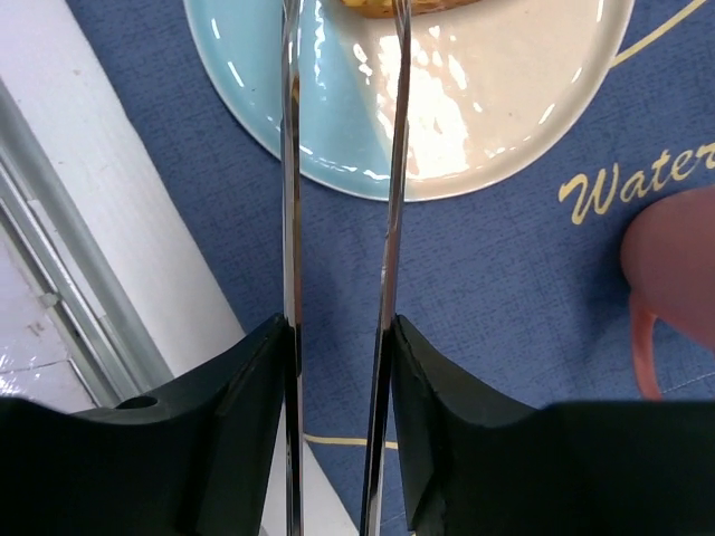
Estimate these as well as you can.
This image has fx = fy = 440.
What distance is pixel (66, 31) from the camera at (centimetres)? roughly 21.3 centimetres
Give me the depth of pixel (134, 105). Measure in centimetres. roughly 21.5 centimetres
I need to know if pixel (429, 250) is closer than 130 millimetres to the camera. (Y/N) N
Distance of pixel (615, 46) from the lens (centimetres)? roughly 20.6 centimetres
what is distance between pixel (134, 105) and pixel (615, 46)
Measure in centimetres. roughly 23.5 centimetres
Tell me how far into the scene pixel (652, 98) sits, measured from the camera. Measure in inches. roughly 8.7 inches
